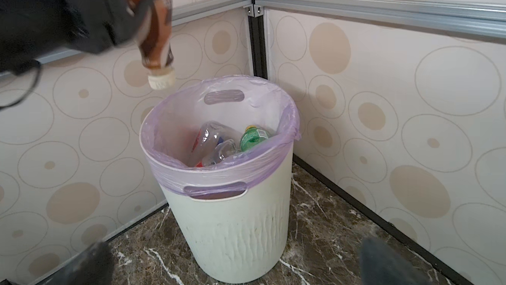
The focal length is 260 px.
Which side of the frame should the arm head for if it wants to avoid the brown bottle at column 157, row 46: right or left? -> right
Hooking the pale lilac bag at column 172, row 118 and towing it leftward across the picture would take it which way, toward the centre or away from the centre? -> away from the centre
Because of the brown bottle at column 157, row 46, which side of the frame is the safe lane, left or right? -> right
